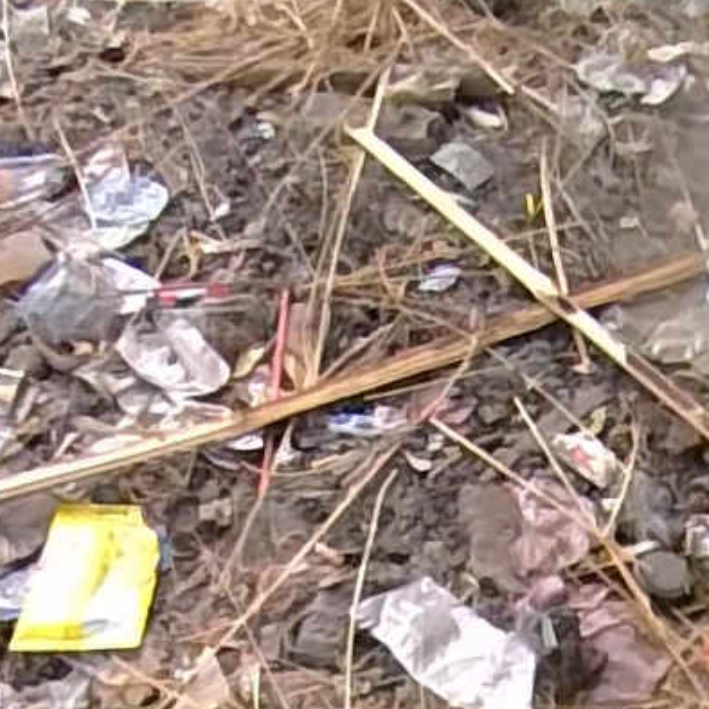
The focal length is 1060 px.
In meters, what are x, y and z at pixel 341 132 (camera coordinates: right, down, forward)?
(-0.015, -0.253, 1.218)

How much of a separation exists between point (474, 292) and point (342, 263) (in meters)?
0.14

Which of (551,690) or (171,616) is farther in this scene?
(171,616)

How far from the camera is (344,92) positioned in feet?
4.15

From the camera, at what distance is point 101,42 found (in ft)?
4.44

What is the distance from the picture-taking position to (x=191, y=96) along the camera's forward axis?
127.9 centimetres

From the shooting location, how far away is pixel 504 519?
2.948 feet

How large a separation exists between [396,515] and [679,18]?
2.805 feet

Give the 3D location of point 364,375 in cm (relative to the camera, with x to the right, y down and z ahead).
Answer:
(1.0, 2.0, 102.1)

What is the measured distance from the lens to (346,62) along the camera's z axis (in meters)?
1.28

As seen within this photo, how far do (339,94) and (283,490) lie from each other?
53.1 cm

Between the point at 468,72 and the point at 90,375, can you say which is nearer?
the point at 90,375

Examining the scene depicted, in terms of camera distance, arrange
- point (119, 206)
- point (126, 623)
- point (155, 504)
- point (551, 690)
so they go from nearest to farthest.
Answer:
point (551, 690) < point (126, 623) < point (155, 504) < point (119, 206)

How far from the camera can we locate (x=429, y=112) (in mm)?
1255

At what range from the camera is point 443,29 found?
135.8 centimetres

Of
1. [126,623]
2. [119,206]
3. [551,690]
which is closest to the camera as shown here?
[551,690]

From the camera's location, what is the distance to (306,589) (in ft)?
2.91

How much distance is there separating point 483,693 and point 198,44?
90.6 centimetres

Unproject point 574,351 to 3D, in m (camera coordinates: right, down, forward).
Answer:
(0.217, -0.003, 1.029)

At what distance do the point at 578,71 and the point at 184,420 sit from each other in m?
0.69

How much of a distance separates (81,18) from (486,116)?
0.53m

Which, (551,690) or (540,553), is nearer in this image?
(551,690)

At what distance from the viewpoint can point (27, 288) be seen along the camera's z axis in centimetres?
108.5
